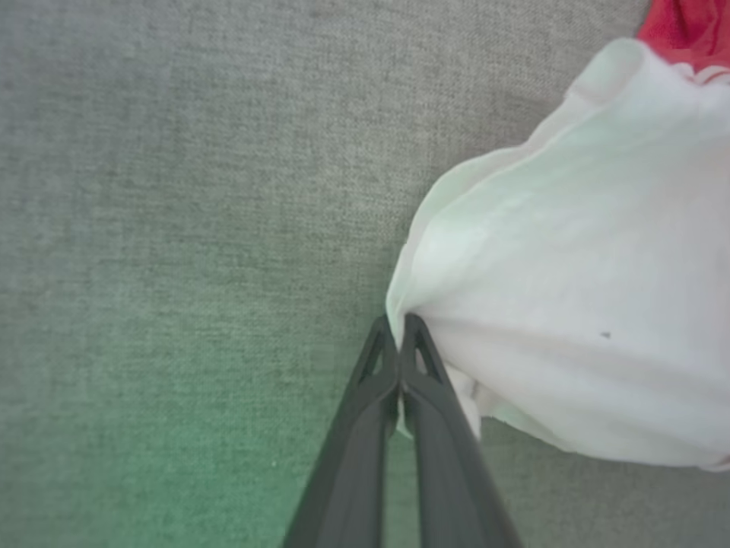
**Depth reading at the point at [239, 67]?
A) 30.1 cm B) 9.1 cm C) 16.5 cm**
B) 9.1 cm

**Where along the depth axis is the point at [489, 36], counting from the camera?
A) 4.5 cm B) 9.5 cm**
B) 9.5 cm

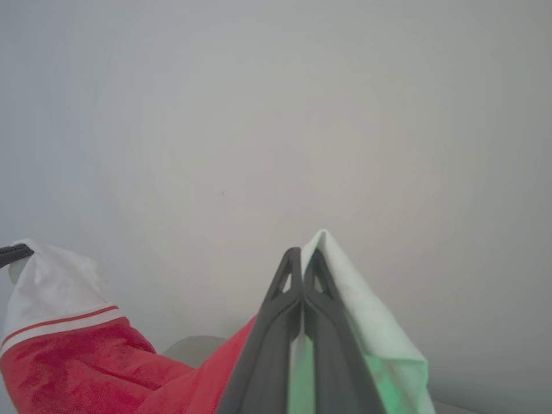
**Depth reading at the point at [462, 172]?
A) 35.8 cm B) 21.5 cm C) 59.6 cm**
A) 35.8 cm

**Where along the depth axis is the point at [496, 168], counting from the camera?
A) 33.7 cm B) 9.7 cm C) 18.0 cm D) 62.8 cm**
A) 33.7 cm

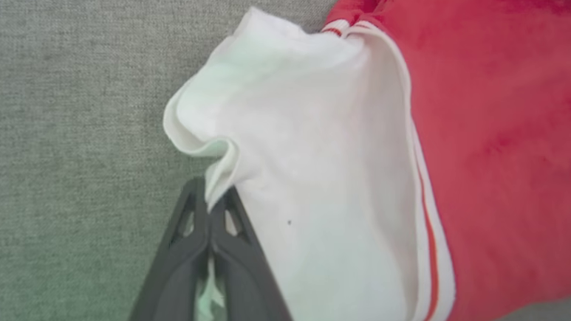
**Depth reading at the point at [17, 293]?
A) 6.4 cm B) 10.6 cm**
B) 10.6 cm

**Where along the depth axis is the point at [135, 112], counting from the camera?
A) 4.1 cm B) 7.1 cm C) 12.4 cm**
C) 12.4 cm

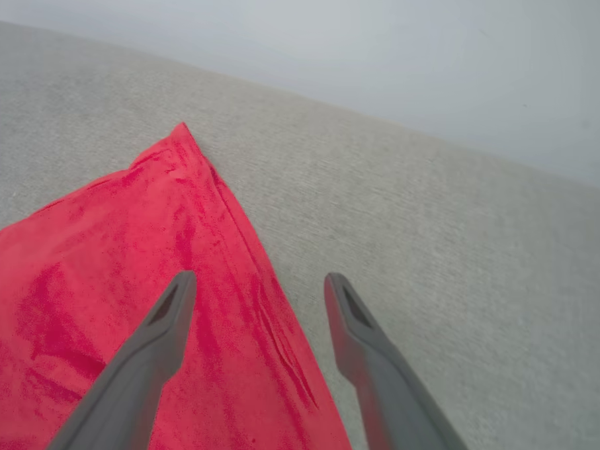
**Depth reading at the point at [246, 363]?
A) 31.4 cm B) 11.4 cm C) 6.9 cm D) 18.9 cm**
D) 18.9 cm

**Where along the depth axis is the point at [336, 121], counting from the camera?
A) 62.0 cm B) 30.3 cm**
B) 30.3 cm

